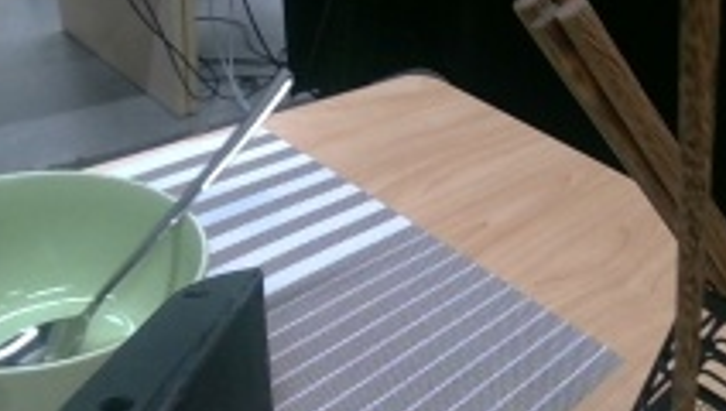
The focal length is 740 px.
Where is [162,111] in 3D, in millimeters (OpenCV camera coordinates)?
(-444, -208, 1749)

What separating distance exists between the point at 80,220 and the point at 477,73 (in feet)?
3.628

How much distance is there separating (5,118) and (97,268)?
57.86 inches

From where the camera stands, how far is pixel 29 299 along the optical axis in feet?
1.088

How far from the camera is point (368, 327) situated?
1.212 ft

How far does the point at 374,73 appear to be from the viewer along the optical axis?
1.533 metres

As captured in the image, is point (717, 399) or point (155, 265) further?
point (155, 265)

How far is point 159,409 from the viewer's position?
2.63 inches

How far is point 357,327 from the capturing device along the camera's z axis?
36.7 cm

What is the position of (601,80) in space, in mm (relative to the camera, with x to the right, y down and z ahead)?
(54, -28, 165)

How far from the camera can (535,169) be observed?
1.722 ft

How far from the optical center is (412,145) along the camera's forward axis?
533 millimetres

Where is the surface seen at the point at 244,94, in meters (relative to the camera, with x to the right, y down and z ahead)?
(-0.274, -0.261, 1.835)

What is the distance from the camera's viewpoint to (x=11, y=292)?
329 millimetres

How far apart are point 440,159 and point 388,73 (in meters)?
1.031

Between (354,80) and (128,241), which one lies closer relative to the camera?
(128,241)

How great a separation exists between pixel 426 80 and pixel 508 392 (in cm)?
34.7

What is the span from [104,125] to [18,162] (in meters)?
0.210

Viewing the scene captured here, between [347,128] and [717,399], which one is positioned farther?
[347,128]

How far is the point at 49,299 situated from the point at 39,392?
0.093 metres

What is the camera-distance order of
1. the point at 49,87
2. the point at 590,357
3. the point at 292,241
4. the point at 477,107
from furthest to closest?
the point at 49,87, the point at 477,107, the point at 292,241, the point at 590,357

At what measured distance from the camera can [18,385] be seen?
0.796 ft

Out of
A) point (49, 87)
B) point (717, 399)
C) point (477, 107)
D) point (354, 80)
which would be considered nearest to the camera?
point (717, 399)
